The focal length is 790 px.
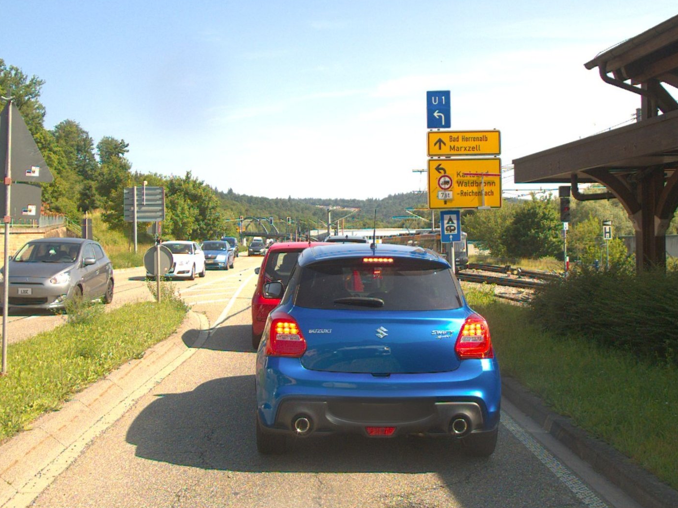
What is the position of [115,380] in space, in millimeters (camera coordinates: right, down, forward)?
(-2226, 1203, 7766)

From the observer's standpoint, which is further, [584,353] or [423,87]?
[423,87]

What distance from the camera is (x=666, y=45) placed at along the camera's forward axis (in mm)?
11591

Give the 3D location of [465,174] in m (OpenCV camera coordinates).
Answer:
(3.08, -1.85, 19.32)

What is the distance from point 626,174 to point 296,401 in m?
10.5

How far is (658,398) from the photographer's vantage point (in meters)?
6.92

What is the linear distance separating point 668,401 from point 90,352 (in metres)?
5.89

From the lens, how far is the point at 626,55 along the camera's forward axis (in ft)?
41.3

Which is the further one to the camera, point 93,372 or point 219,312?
point 219,312

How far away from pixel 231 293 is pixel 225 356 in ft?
39.4

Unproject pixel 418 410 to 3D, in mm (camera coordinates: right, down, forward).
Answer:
(524, 982, 5221)

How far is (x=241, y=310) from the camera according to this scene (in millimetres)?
16937

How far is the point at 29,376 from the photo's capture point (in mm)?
7283

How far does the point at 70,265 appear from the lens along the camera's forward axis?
16110 millimetres

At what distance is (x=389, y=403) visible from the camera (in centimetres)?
524

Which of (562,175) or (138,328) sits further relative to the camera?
(562,175)

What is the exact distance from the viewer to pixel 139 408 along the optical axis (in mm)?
7125

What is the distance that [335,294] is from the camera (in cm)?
662

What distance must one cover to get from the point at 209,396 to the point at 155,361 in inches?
75.7

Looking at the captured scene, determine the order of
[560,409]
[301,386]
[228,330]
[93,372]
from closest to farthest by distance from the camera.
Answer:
[301,386] → [560,409] → [93,372] → [228,330]

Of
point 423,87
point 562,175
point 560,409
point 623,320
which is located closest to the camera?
point 560,409

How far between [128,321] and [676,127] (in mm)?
8051

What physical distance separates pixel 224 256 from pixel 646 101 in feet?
94.5
